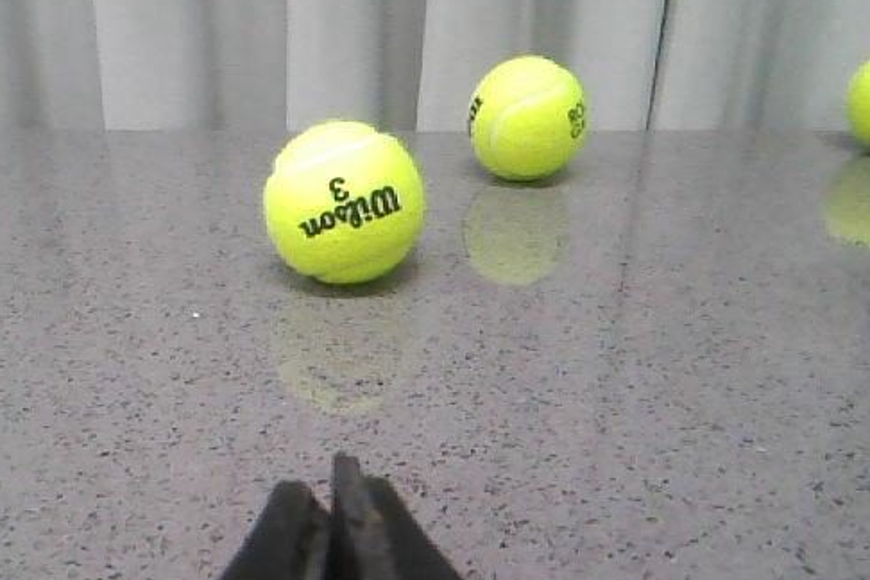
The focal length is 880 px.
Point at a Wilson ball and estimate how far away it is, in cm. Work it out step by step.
Position in the image: (346, 199)
Edges: (344, 120), (344, 283)
Size in pixels = 283 - 120 = 163 px
Real size ≈ 6.9 cm
Depth = focal length × real size / size in pixels = 880 × 6.9 / 163 = 37.3 cm
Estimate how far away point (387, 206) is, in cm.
35.9
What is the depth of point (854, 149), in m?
0.563
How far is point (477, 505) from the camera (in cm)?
24.6
